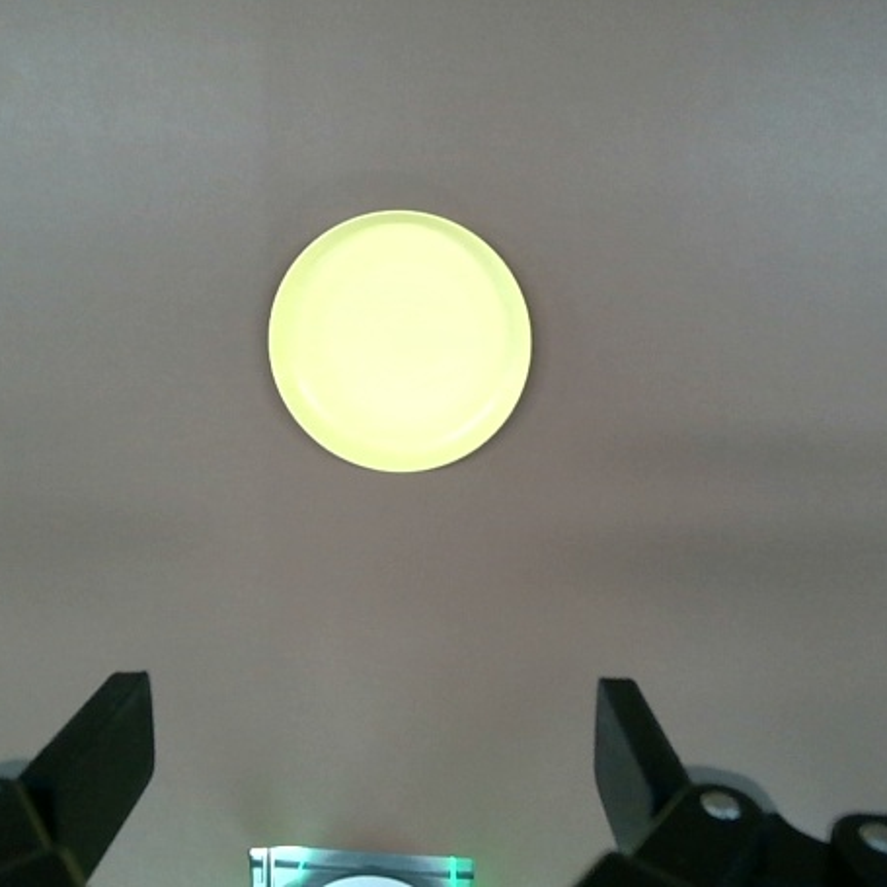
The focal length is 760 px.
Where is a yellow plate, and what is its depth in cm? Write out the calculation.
Location: (398, 340)
Edges: (269, 341), (531, 341)
Size in the image = 531 − 269 = 262 px
True size ≈ 18.6 cm
Depth = focal length × true size / size in the image = 760 × 18.6 / 262 = 54.0 cm
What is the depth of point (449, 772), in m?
0.631
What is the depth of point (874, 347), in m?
0.543
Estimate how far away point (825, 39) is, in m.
0.498
